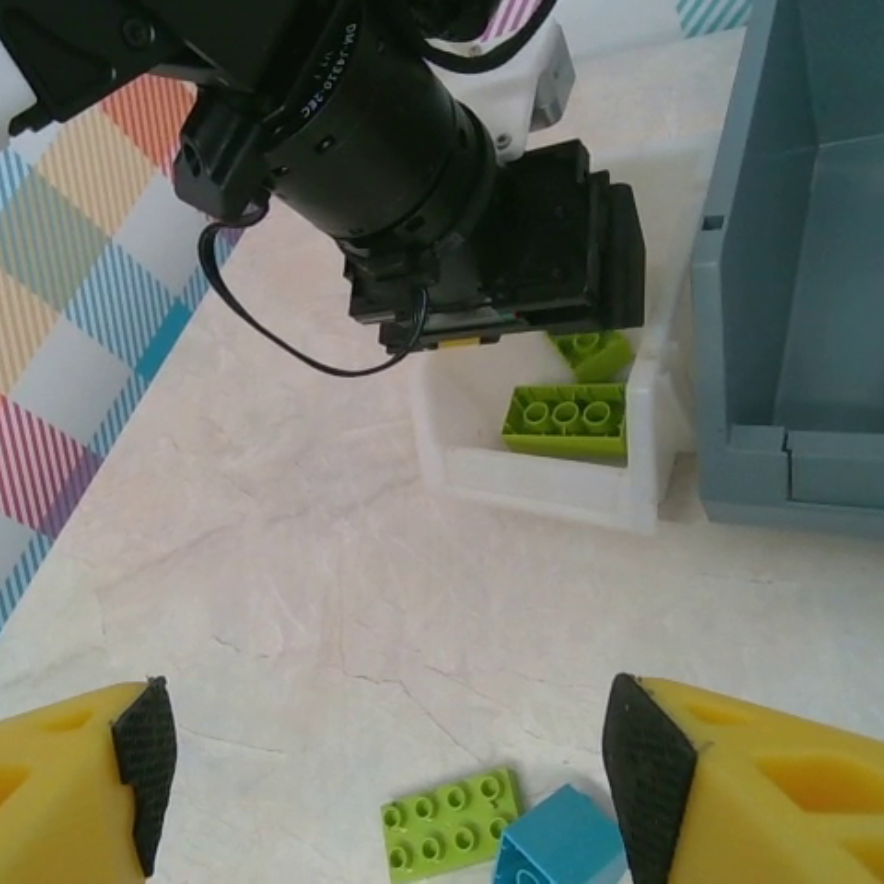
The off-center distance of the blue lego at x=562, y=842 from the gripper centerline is 6.6 centimeters to the right.
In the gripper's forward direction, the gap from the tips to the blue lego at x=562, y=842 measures 10.4 centimeters.
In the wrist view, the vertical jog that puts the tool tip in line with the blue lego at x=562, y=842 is 17.4 centimeters down.
